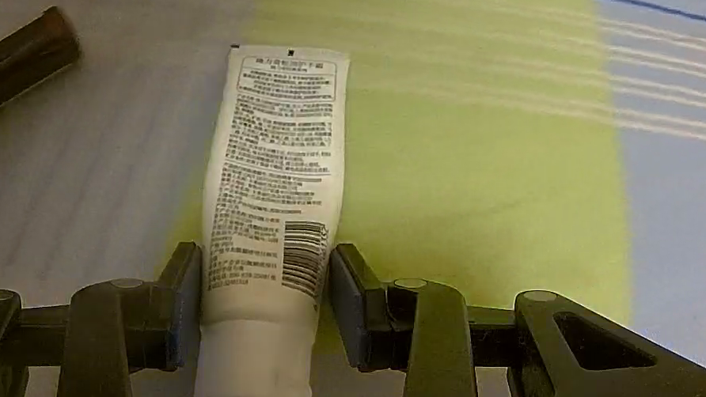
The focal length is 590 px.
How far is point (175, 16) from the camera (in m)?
0.24
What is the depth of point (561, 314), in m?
0.08
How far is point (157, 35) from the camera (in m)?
0.24
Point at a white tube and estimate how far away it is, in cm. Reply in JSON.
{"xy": [274, 175], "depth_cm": 16.0}
